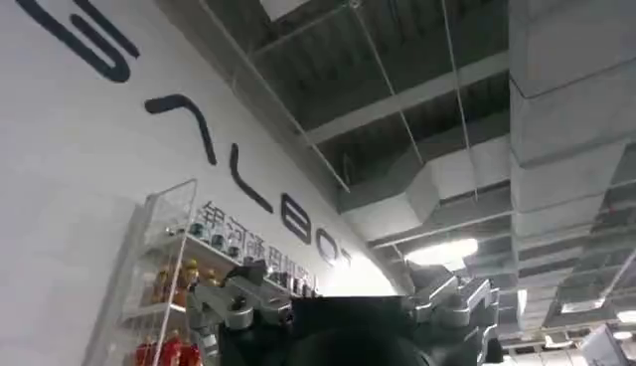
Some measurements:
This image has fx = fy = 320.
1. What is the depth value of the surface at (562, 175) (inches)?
41.4 inches
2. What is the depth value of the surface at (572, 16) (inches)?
26.4 inches
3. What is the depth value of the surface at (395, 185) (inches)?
47.2 inches
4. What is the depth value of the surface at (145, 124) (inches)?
21.7 inches
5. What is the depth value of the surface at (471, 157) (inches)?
45.9 inches
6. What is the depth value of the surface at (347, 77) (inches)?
45.0 inches
